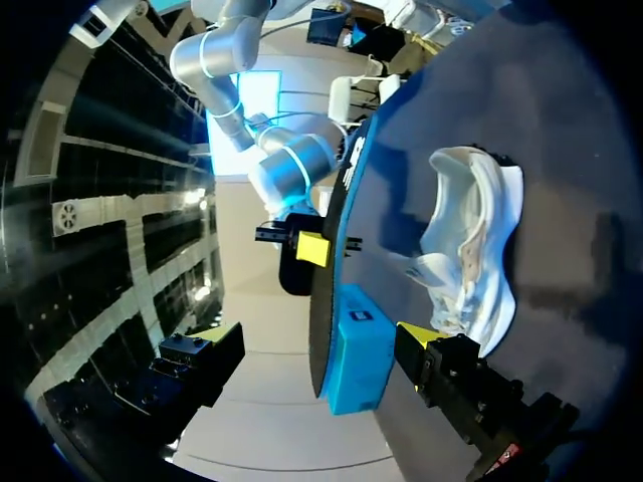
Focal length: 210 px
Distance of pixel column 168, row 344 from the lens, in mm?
Approx. 61 millimeters.
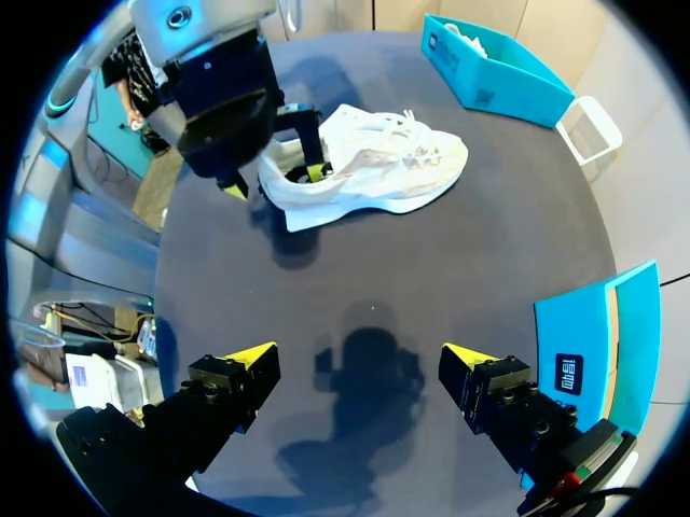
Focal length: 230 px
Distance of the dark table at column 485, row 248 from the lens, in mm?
Approx. 289 millimeters.
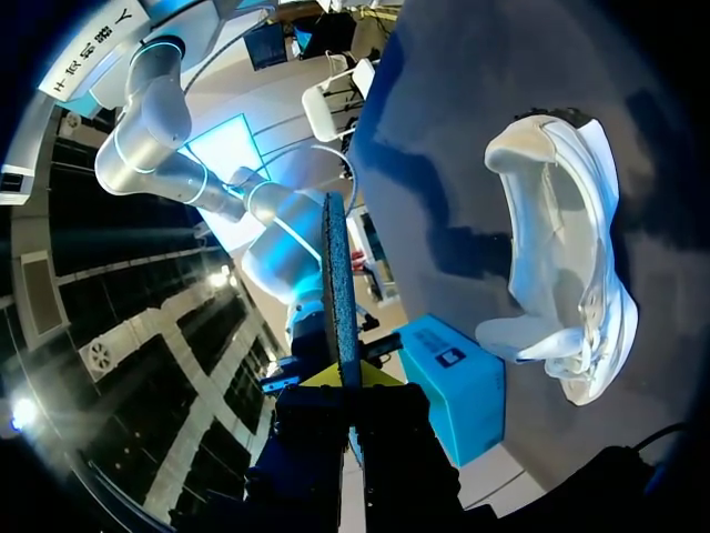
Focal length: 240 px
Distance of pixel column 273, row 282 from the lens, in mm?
Approx. 345 millimeters.
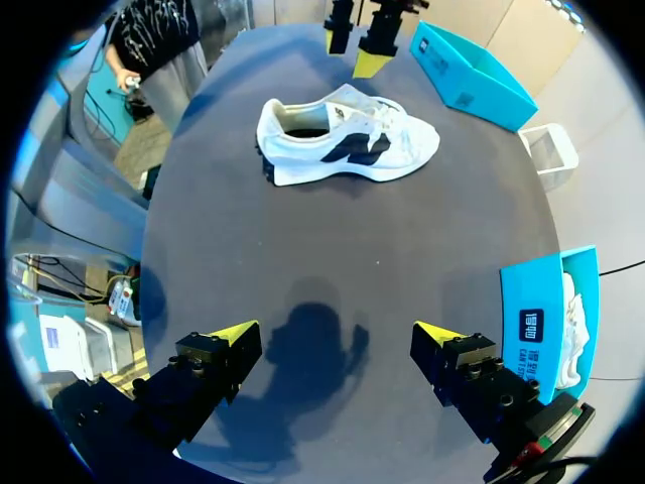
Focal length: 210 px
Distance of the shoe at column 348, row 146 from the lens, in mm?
Approx. 248 millimeters.
